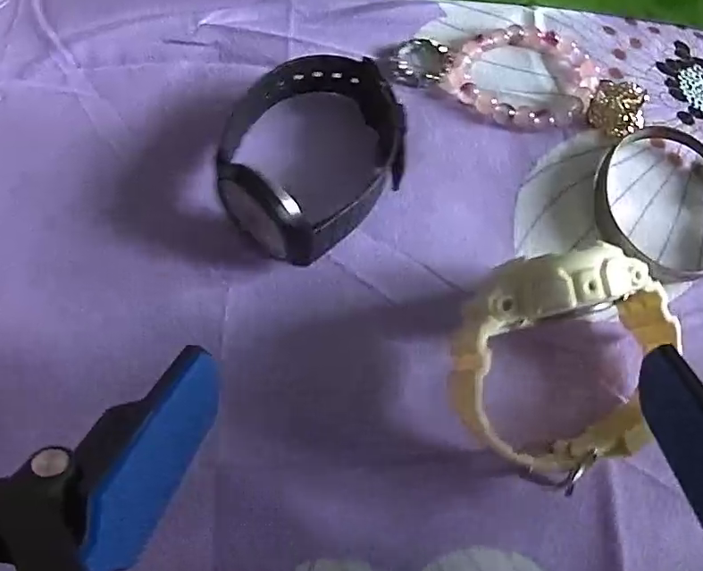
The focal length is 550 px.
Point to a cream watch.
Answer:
(556,346)

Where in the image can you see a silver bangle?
[664, 203]

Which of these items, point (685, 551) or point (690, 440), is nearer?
point (690, 440)

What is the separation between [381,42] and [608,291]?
132 millimetres

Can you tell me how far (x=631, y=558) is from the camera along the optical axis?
132 mm

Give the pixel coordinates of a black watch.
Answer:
(305,167)

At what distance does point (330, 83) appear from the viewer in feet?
0.608

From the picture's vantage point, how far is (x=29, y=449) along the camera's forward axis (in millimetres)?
148

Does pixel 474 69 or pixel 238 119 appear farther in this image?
pixel 474 69

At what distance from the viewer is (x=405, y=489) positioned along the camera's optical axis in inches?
5.69

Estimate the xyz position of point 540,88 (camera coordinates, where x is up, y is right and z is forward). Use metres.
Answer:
(0.074, 0.072, 0.190)

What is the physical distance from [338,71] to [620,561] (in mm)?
182

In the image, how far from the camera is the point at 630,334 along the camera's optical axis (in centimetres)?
15.7

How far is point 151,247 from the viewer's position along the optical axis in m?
0.171

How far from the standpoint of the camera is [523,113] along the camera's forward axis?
0.183 m

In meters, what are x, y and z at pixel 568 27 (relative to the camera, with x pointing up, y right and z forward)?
(0.109, 0.091, 0.201)

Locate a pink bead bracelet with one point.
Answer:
(521, 78)

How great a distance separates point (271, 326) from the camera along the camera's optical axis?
16.1 cm

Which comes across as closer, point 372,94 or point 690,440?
point 690,440

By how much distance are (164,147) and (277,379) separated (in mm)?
91

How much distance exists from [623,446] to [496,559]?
4.7 centimetres
